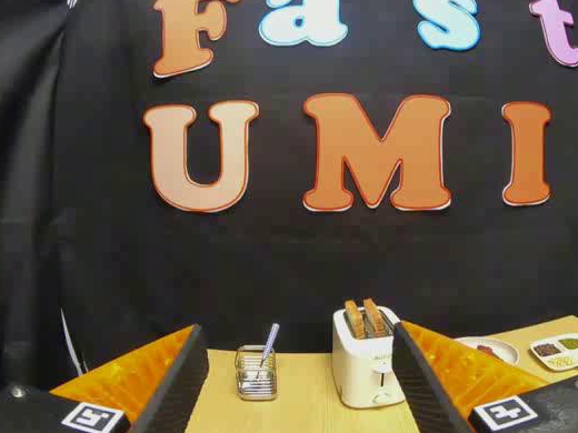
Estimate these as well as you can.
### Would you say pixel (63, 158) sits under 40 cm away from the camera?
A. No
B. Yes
A

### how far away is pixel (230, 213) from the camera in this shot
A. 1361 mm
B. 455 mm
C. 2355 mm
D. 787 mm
D

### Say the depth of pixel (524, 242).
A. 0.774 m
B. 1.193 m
A

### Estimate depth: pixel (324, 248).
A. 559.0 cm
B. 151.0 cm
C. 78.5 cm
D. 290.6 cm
C

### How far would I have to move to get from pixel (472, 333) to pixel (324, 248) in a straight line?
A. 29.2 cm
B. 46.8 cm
B

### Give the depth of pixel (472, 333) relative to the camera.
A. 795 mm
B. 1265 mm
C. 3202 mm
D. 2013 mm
A

